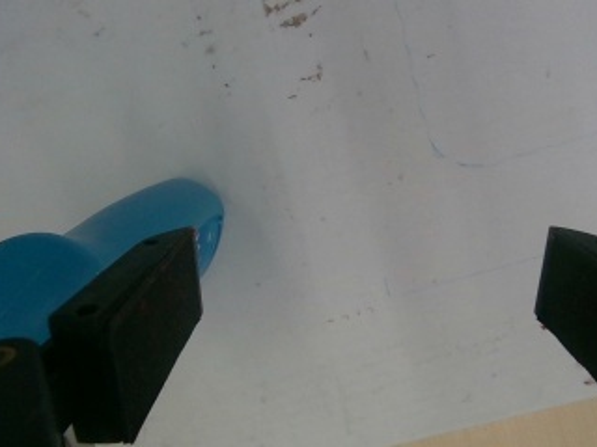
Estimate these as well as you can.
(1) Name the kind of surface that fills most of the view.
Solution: A scuffed, marked white surface
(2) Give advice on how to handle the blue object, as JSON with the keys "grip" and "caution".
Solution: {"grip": "Close the jaws gently around its rounded sides", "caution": "It looks smooth and glossy, so it may slip"}
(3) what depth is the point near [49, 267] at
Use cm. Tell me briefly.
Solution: It's 12.7 centimeters away.
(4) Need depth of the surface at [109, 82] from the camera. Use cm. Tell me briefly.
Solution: The depth is 26.1 centimeters.
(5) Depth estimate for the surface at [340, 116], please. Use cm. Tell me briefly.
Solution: The depth is 25.4 centimeters.
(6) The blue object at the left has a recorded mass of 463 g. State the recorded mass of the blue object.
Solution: 463 g
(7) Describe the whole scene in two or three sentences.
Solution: A glossy blue object with rounded parts sits at the left on a white surface covered in scuffs, specks and faint blue lines. Black gripper fingers reach in from the left and right edges, the left one partly hiding the blue object. A strip of pale tan material shows at the lower right.
